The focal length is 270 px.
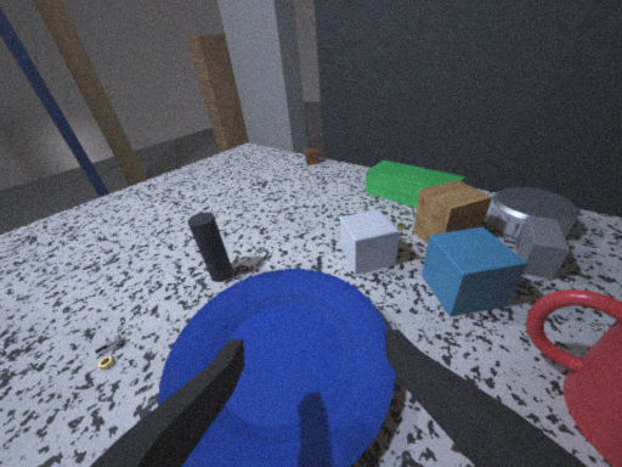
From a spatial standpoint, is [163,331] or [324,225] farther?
[324,225]

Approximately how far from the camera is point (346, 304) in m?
0.25

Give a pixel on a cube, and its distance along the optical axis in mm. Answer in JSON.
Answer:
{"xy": [368, 241], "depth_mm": 276}

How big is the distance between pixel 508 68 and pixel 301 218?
2.001 feet

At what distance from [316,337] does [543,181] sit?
748 mm

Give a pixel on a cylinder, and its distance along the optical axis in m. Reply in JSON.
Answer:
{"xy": [210, 246], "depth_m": 0.280}

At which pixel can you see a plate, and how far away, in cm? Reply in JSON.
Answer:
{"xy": [290, 371], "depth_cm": 21.3}

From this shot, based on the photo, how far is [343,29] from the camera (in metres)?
0.79

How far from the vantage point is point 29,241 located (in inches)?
16.72

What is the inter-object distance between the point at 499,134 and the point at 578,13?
23.8 cm

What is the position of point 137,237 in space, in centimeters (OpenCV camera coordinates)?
(-26.3, 0.6, 40.4)

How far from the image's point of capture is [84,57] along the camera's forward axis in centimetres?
192.5

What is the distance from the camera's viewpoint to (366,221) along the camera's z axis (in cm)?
29.7

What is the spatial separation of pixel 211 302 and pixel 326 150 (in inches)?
35.46

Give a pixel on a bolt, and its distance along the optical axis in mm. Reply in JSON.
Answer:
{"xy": [111, 343], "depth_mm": 247}

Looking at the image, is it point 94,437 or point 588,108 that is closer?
point 94,437

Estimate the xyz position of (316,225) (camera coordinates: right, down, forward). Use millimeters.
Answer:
(8, -12, 388)

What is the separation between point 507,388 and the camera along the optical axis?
7.59 inches

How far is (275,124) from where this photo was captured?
1.86m

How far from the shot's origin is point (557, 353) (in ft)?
0.60

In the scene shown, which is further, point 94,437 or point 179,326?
point 179,326

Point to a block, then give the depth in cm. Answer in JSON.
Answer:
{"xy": [450, 209], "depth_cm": 28.0}
